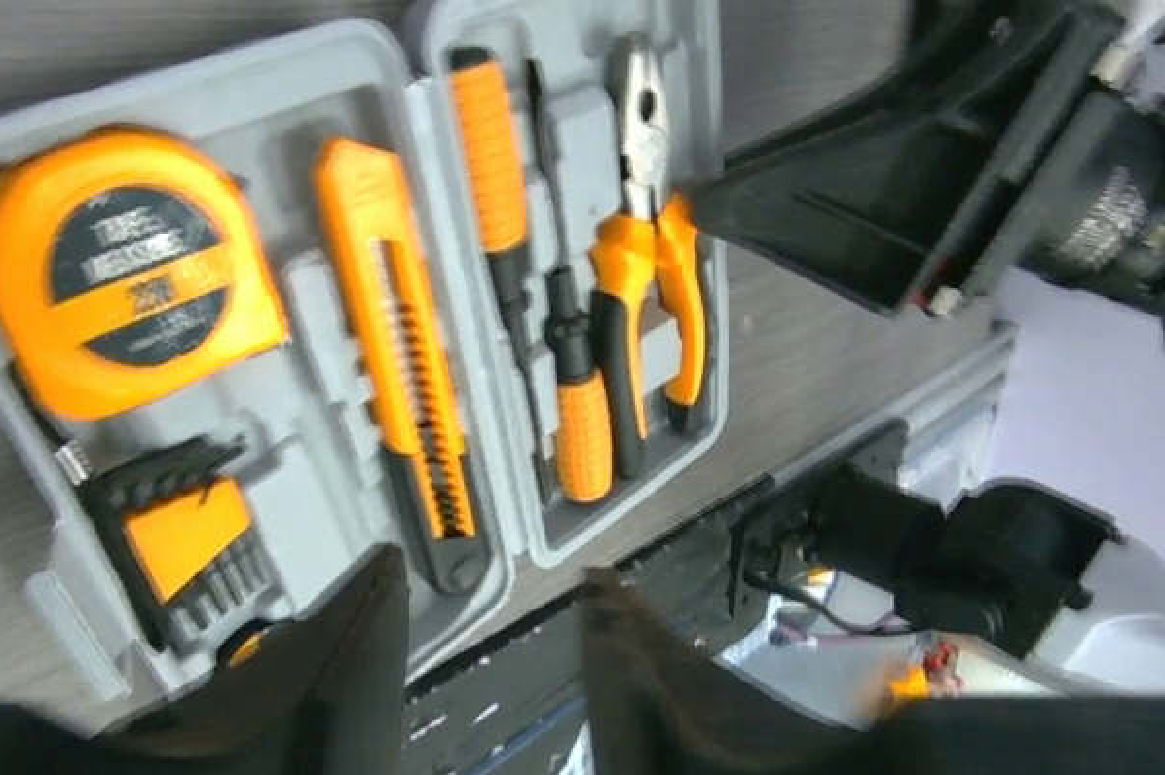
Is the width of the tape measure too great for fingers that open to 95 millimetres?
A: No
B: Yes
=> A
Please say which way the tape measure must be moved horizontally for it to be centred in this photo.
A: right
B: left
=> A
Determine if the tape measure sits right or left of the case at [324, 82] in the picture.
A: left
B: right
=> A
